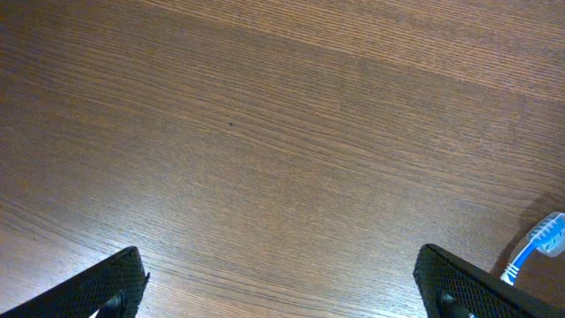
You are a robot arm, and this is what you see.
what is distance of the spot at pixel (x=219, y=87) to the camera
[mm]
279
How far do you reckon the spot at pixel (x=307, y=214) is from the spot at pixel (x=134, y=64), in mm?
230
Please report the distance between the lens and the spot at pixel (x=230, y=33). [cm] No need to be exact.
27
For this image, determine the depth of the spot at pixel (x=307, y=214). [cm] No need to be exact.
28
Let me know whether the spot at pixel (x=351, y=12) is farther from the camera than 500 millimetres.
No.
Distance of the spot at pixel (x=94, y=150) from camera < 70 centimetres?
Yes.
